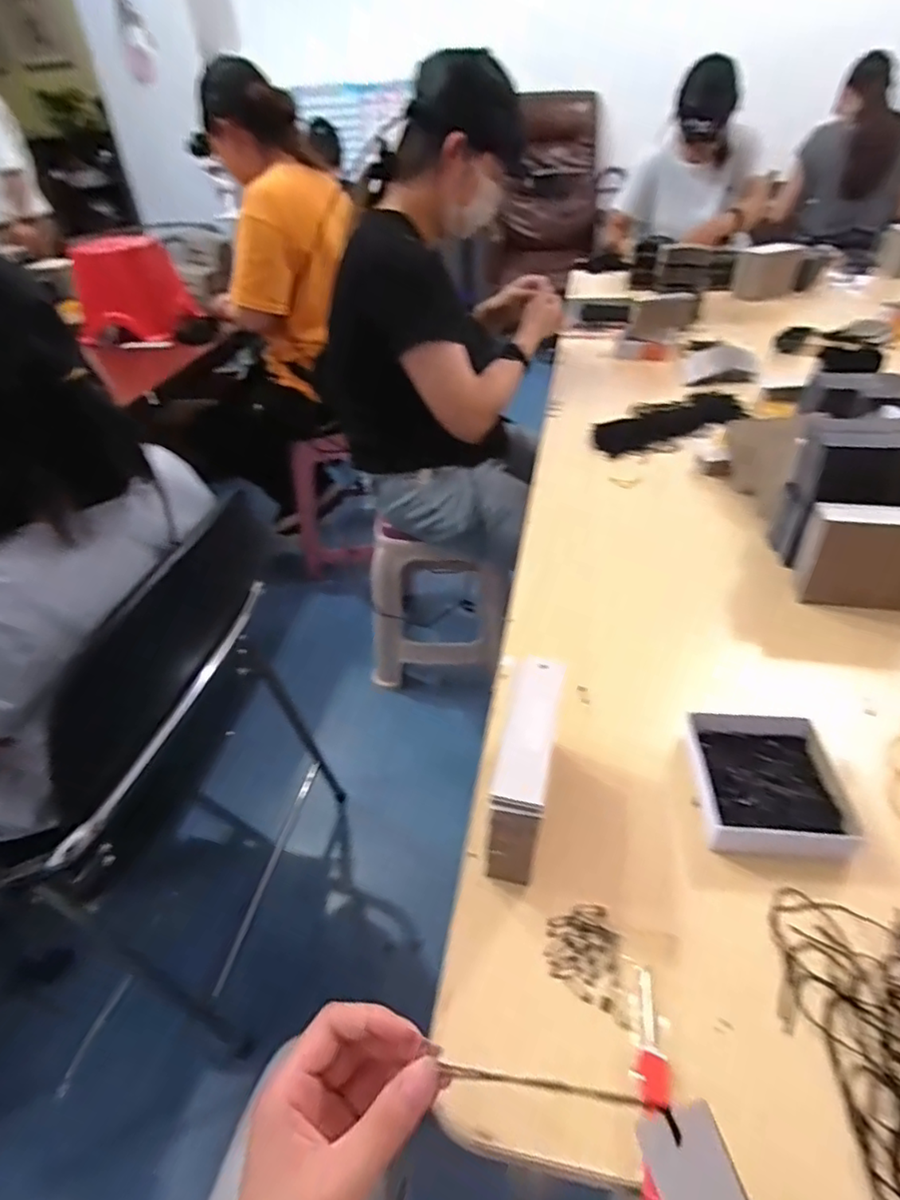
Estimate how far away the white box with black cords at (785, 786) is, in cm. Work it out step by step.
Endpoints: (700, 808), (853, 808)
Real size ≈ 11.5 cm
Size in the image = 853 - 700 = 153 px
Focal length ≈ 600 px
Distance from the camera = focal length · real size / size in the image = 600 · 11.5 / 153 = 45.1 cm
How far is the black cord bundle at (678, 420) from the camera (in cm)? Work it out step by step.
Endpoints: (593, 445), (736, 398)
Real size ≈ 24.2 cm
Size in the image = √((736 - 593)² + (445 - 398)²) = 151 px
Distance from the camera = focal length · real size / size in the image = 600 · 24.2 / 151 = 96.2 cm
